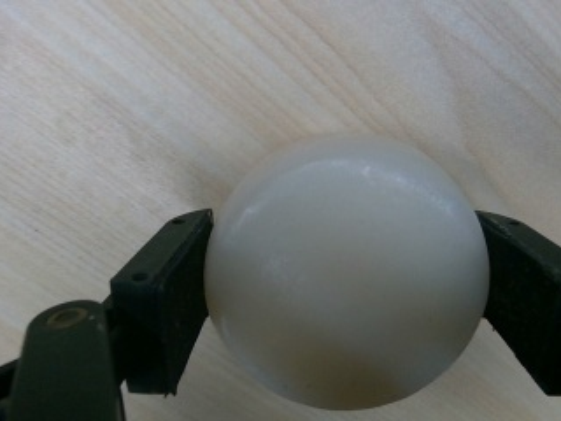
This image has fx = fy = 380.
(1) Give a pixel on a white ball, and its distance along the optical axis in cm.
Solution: (349, 267), 8 cm
